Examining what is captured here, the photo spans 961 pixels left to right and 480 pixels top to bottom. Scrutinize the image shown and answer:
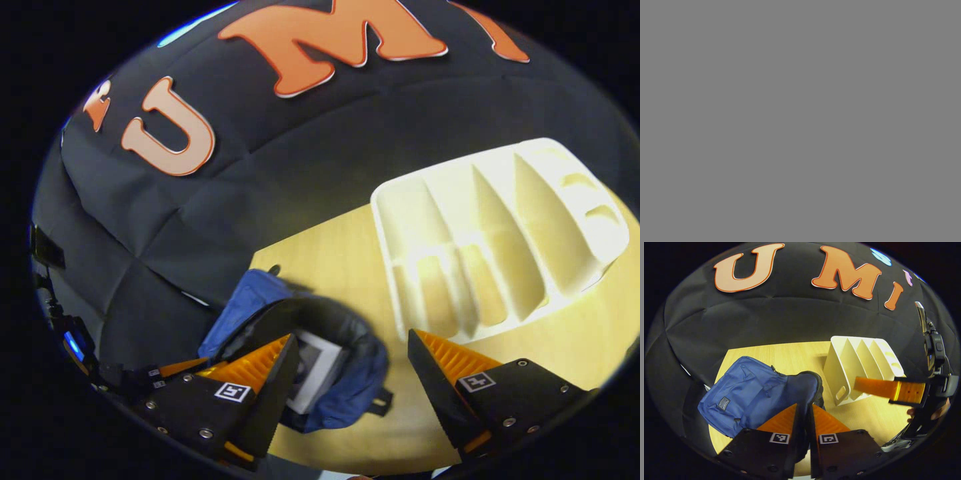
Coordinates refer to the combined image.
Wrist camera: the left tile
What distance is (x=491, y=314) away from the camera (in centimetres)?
23.2

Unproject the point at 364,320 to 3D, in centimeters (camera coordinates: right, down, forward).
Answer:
(8.1, 16.9, 36.8)

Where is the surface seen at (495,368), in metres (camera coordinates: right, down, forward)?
(0.077, 0.066, 0.053)

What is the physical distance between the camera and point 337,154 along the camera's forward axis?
449mm

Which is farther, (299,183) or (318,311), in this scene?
(299,183)

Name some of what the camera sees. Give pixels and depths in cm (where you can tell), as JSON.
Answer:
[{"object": "worktop", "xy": [568, 320]}, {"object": "pale bookshelf", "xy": [501, 226], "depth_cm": 28.7}]

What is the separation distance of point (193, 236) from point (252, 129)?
1.586ft

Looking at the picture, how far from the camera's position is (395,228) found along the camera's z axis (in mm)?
331

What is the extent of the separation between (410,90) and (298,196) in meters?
0.404

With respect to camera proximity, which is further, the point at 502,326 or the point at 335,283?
the point at 335,283

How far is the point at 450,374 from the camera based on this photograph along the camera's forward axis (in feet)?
0.217

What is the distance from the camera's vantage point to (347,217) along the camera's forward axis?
0.617 metres

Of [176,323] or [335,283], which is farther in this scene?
[176,323]

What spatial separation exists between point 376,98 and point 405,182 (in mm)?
223

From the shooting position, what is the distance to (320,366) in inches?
11.61

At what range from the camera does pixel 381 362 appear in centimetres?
27.7

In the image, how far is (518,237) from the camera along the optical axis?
259 millimetres

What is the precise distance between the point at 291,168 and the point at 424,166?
1.084 ft
